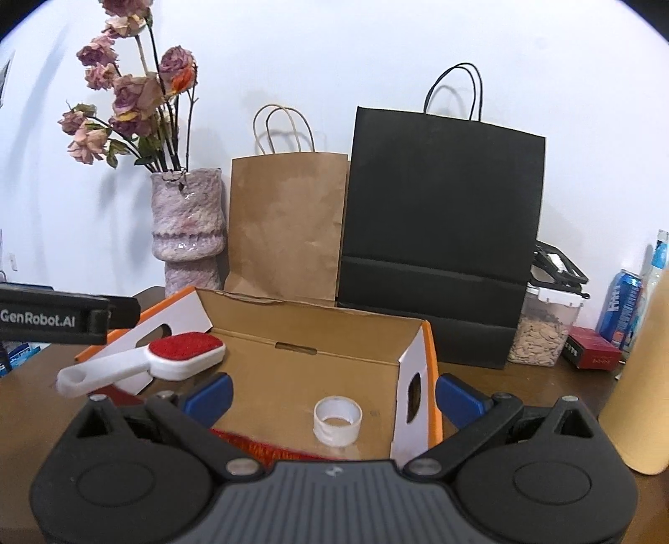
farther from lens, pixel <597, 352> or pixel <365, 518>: pixel <597, 352>
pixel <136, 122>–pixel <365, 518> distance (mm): 483
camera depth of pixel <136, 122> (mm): 312
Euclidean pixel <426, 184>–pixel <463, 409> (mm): 316
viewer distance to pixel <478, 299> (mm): 378
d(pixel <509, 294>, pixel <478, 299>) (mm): 45
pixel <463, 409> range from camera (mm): 105
